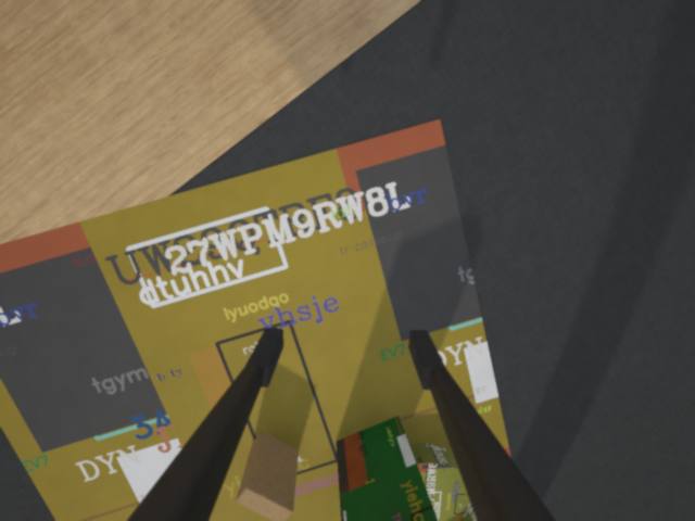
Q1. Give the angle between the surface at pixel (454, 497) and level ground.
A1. About 0 deg

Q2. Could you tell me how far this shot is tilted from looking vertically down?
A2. About 11 deg

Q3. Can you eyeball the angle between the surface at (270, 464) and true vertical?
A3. About 0 deg

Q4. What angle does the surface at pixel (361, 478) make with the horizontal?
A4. About 90 deg

